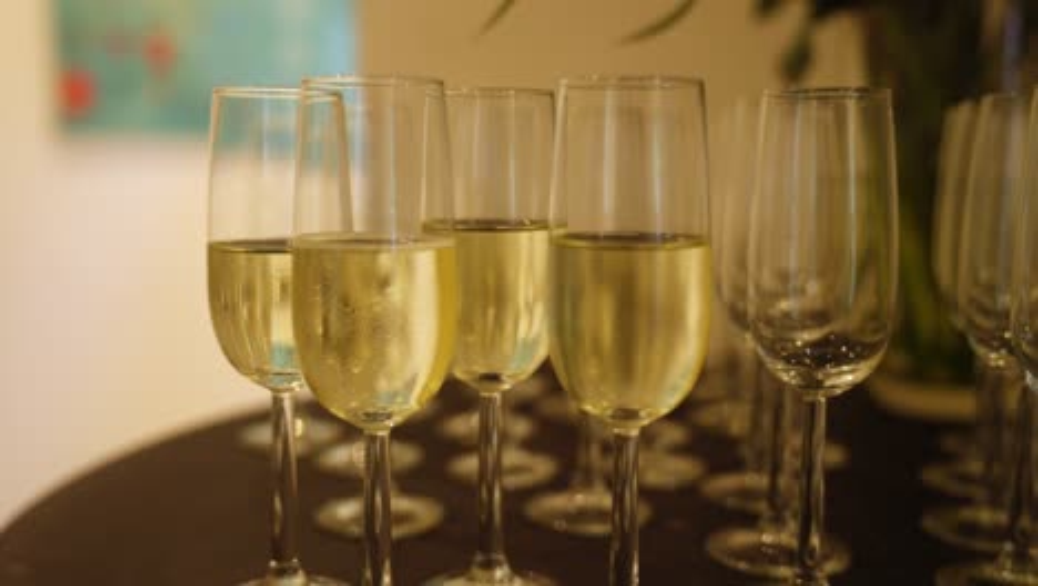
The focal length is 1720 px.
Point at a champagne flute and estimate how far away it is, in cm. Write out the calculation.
Pixel: (985, 307)
Opposite edges: (977, 547), (999, 94)
Span in the image = √((999 − 977)² + (547 − 94)²) = 454 px
Real span ≈ 18.2 cm
Depth = focal length × real span ÷ span in the image = 1720 × 18.2 ÷ 454 = 69.0 cm
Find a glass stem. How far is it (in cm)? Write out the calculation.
Pixel: (282, 491)
Opposite edges: (282, 393), (285, 578)
Span in the image = √((285 − 282)² + (578 − 393)²) = 185 px
Real span ≈ 6.8 cm
Depth = focal length × real span ÷ span in the image = 1720 × 6.8 ÷ 185 = 63.2 cm
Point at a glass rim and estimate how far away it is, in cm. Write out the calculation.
Pixel: (631, 83)
Opposite edges: (560, 83), (704, 85)
Span in the image = √((704 − 560)² + (85 − 83)²) = 144 px
Real span ≈ 4.8 cm
Depth = focal length × real span ÷ span in the image = 1720 × 4.8 ÷ 144 = 57.3 cm
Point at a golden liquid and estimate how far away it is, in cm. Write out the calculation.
Pixel: (373, 322)
Opposite edges: (371, 240), (380, 429)
Span in the image = √((380 − 371)² + (429 − 240)²) = 189 px
Real span ≈ 6.2 cm
Depth = focal length × real span ÷ span in the image = 1720 × 6.2 ÷ 189 = 56.4 cm
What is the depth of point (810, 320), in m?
0.61
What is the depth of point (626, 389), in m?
0.57
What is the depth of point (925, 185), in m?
0.93
